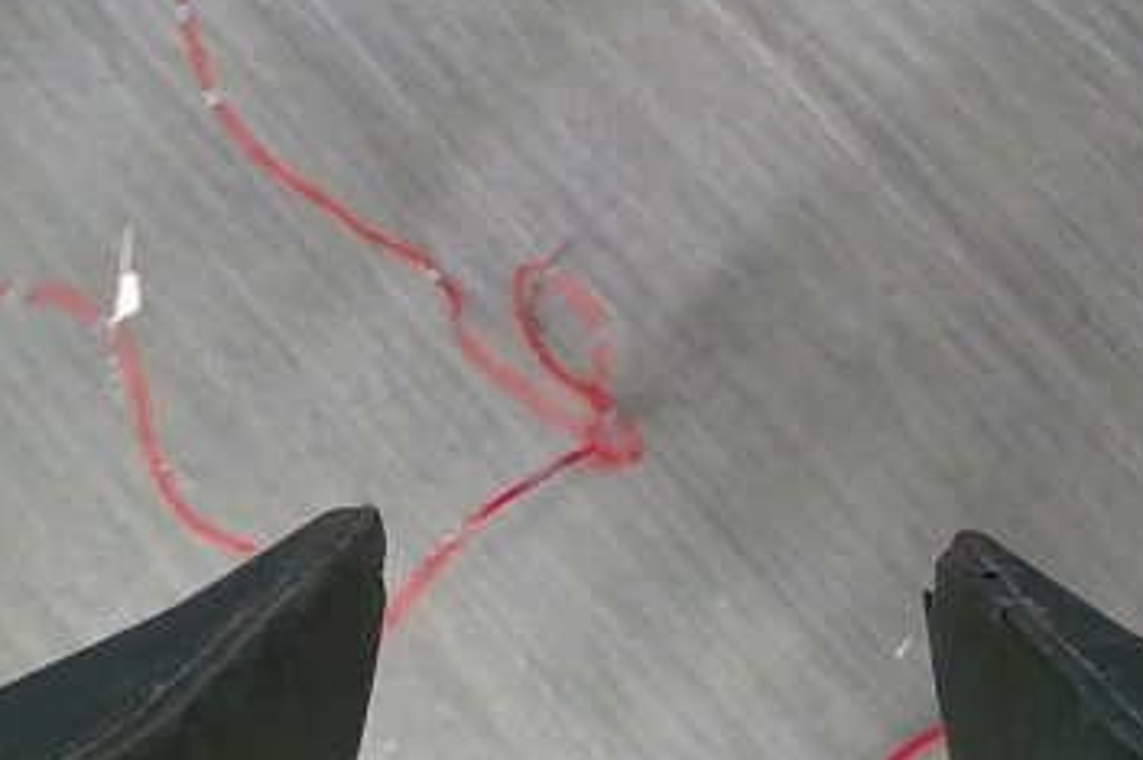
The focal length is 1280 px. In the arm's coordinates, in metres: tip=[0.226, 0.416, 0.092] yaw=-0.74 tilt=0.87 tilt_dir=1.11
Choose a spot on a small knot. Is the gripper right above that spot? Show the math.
Small knot: at (595, 430)
Spot straight below the gripper: (789, 486)
Gap right in the image ~ -0.035 m
Gap up in the image ~ 0.009 m
Image right, in the arm's axes = (cos(yaw), sin(yaw)) = (cos(-0.74), sin(-0.74)) = (0.738, -0.674)
Image up, in the arm's axes = (-sin(yaw), cos(yaw)) = (0.674, 0.738)
Move = gap right * image right + gap up * image up = -0.035 * (0.738, -0.674) + 0.009 * (0.674, 0.738) = (-0.020, 0.030) m
Goal = tip + move = (0.226, 0.416) + (-0.020, 0.030) = (0.206, 0.446) m
Distance to move = sqrt((-0.020)**2 + 0.030**2) = 0.036 m
Lined up (within 0.02 m)? 0.036 >= 0.02, so no
